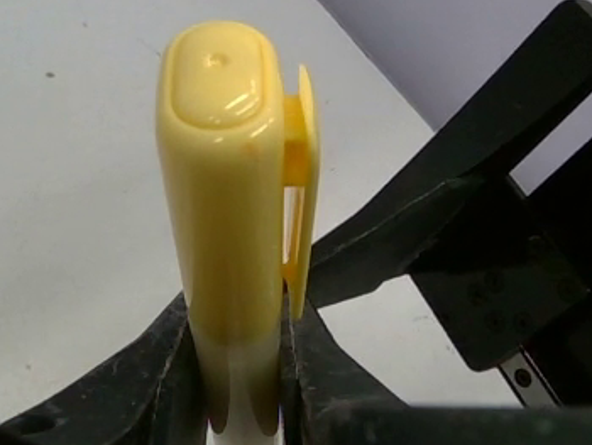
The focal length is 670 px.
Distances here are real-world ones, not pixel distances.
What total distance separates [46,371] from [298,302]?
313mm

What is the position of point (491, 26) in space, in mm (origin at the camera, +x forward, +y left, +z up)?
(756, -219, 221)

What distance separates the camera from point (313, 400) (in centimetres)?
8.4

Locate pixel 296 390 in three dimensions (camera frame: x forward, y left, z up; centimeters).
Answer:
(9.0, 0.0, -2.3)

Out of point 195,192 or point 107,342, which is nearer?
point 195,192

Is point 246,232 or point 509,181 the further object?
point 509,181

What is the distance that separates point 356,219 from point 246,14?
22.41 inches

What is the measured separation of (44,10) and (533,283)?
0.49 meters

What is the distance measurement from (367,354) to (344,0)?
19.29 inches

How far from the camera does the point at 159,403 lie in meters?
0.08

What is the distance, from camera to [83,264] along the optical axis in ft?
1.45

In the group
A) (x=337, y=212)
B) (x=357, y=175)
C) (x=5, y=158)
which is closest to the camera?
(x=5, y=158)

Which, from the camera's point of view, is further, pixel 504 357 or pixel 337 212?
pixel 337 212

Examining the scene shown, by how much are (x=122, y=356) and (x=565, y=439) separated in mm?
78

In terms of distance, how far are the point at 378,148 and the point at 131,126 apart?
0.28 meters

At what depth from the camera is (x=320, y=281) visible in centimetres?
18.3

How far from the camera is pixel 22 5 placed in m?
0.53

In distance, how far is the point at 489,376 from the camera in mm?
605

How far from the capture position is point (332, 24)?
2.564ft

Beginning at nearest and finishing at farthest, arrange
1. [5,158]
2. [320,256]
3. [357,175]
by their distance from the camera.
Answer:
[320,256] < [5,158] < [357,175]

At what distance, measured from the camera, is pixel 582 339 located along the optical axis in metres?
0.19

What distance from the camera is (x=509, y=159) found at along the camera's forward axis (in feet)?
0.60

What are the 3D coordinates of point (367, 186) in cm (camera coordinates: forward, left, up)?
(65.6, -7.0, 3.5)
